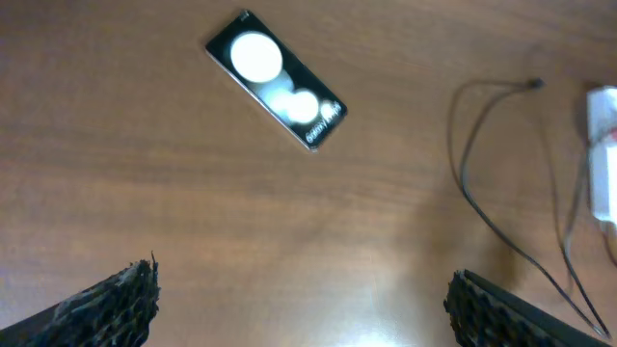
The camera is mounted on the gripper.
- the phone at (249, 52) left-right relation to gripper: left
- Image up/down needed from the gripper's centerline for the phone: up
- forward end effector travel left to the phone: 303 mm
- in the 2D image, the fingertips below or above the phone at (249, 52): below
